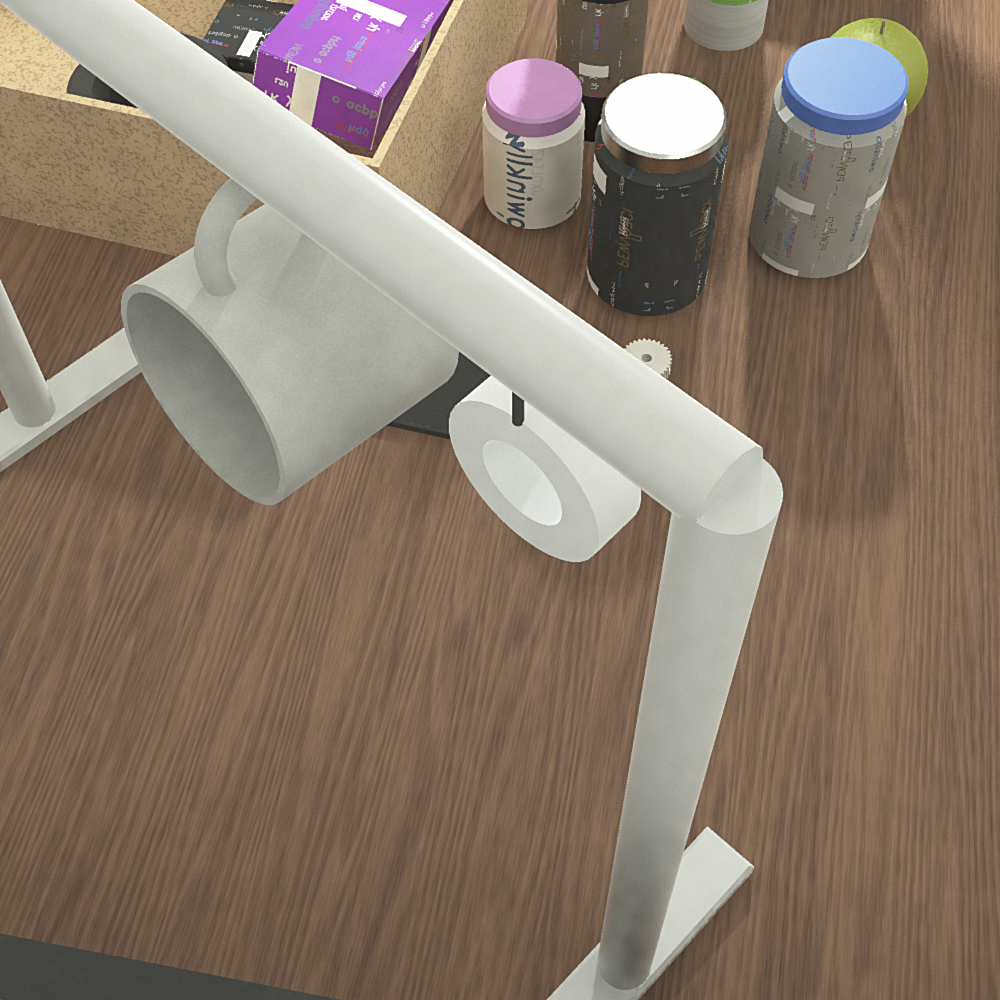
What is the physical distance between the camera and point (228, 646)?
0.782 m

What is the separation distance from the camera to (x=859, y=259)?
92.5 centimetres

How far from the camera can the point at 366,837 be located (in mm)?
721

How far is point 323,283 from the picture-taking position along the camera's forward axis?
0.451 metres

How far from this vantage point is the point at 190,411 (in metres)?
0.511

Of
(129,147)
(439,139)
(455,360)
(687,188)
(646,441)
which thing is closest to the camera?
(646,441)

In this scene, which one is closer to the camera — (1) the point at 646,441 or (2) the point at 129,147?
(1) the point at 646,441

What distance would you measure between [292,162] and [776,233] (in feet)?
1.873

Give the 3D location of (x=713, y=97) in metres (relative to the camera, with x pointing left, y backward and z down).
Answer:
(-0.123, -0.822, -0.233)

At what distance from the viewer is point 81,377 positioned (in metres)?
0.872

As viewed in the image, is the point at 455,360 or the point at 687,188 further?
the point at 687,188

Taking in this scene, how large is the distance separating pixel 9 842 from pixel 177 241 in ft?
1.325

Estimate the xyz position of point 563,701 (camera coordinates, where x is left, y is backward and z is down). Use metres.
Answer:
(-0.034, -0.762, 0.108)

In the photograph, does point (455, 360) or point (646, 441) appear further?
point (455, 360)

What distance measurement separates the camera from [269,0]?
3.564 feet

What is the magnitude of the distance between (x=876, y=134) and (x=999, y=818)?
391 millimetres

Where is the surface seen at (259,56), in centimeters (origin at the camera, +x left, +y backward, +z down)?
(15.3, -90.3, -28.2)

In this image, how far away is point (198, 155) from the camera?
2.810 ft

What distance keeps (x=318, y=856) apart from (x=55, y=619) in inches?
8.17

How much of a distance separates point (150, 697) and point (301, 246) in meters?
0.383

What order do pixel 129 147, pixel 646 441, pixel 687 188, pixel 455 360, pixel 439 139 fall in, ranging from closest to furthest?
pixel 646 441 → pixel 455 360 → pixel 687 188 → pixel 129 147 → pixel 439 139

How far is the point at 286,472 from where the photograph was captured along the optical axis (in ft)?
1.495

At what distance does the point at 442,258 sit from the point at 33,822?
1.580 feet
